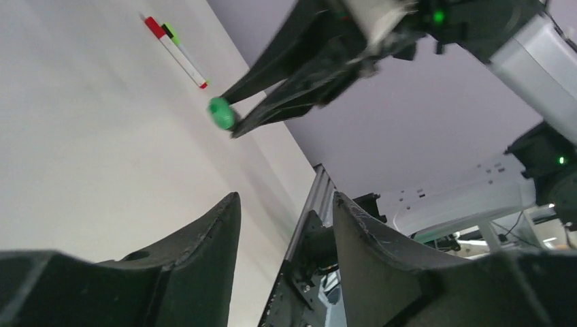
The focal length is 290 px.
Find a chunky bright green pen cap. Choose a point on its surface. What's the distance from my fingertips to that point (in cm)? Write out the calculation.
Where the fingertips would meet: pixel (286, 199), depth ~ 14.9 cm
Chunky bright green pen cap: pixel (221, 112), depth ~ 22.3 cm
Forward = object depth - fingertip depth = 22.3 - 14.9 = 7.4 cm
Right of the fingertips ~ -5.1 cm
Down from the fingertips ~ -5.8 cm
Total distance = sqrt(forward**2 + right**2 + down**2) = sqrt(7.4**2 + (-5.1)**2 + (-5.8)**2) = 10.7 cm
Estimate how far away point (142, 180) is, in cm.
29.9
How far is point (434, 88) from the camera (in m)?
0.663
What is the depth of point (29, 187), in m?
0.215
